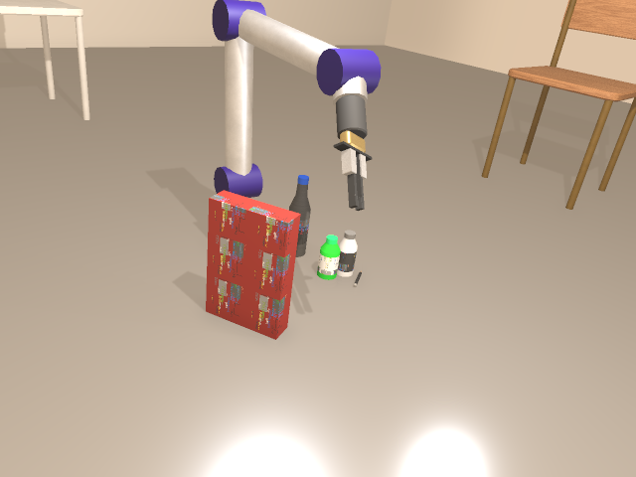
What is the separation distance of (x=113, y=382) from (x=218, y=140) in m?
1.513

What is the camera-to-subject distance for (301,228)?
4.756 feet

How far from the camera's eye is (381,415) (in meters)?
0.994

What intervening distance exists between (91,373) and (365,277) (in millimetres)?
722

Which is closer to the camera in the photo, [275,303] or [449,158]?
[275,303]

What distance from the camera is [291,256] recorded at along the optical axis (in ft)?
3.585

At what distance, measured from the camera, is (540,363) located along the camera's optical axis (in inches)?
47.06

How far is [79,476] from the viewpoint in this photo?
808 mm

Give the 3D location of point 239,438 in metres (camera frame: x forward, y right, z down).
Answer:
(0.907, -0.134, 0.344)

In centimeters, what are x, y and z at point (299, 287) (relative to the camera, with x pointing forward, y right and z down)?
(135.2, -4.7, 12.6)

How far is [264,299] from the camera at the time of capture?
1123 mm

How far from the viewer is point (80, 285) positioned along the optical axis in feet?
4.086

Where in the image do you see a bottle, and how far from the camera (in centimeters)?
[347,254], 139.5 centimeters

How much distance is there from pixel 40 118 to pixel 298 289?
64.47 inches

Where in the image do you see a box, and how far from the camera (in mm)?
(250, 262), 1101 mm

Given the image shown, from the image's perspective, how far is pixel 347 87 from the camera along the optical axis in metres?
1.044

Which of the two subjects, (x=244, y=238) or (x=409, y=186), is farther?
(x=409, y=186)

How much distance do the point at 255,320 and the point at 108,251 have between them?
500 millimetres
